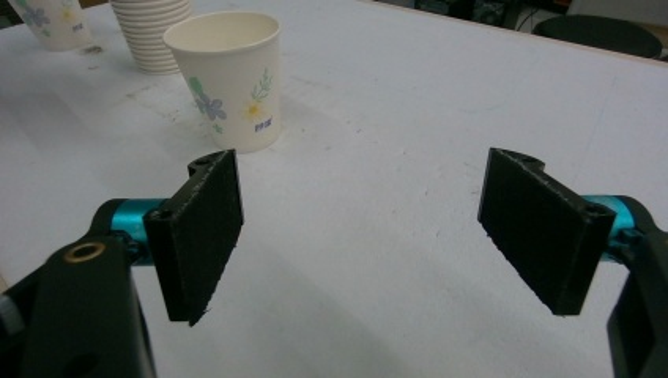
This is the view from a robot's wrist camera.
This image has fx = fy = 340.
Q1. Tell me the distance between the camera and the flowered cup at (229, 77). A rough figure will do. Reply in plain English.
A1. Depth: 207 millimeters.

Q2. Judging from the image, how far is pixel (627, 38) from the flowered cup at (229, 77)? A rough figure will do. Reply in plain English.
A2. Looks like 1146 millimeters.

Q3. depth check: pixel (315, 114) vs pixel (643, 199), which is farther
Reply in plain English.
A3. That's pixel (315, 114).

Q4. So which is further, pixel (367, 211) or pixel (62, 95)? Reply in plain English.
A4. Pixel (62, 95), it's more distant.

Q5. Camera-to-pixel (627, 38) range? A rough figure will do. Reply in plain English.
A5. Pixel (627, 38) sits about 903 millimeters away.

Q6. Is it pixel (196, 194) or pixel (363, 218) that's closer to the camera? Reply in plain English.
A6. It's pixel (196, 194).

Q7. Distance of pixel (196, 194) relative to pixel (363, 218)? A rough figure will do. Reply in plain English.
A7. Estimated: 132 millimeters.

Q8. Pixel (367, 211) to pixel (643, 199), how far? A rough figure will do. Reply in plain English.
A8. Around 171 millimeters, point to point.

